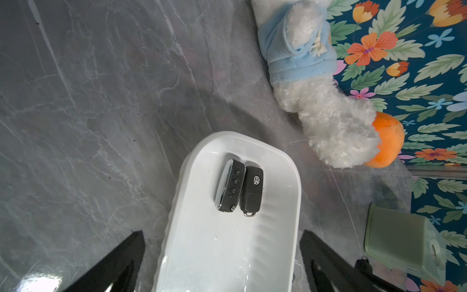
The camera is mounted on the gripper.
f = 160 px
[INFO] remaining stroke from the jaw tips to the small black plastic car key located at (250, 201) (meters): 0.116
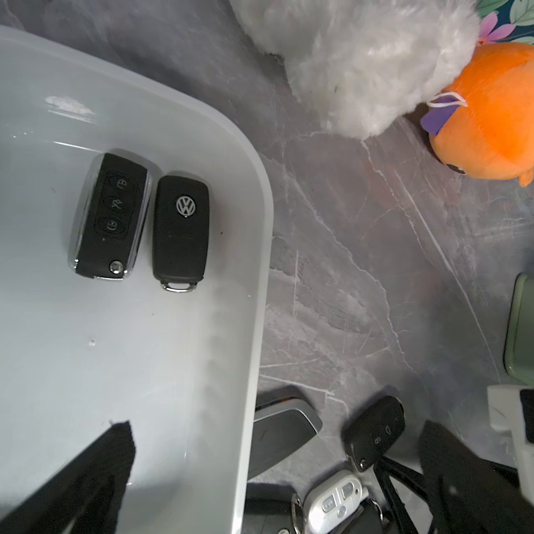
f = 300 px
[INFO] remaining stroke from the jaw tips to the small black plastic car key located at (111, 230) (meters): 0.098
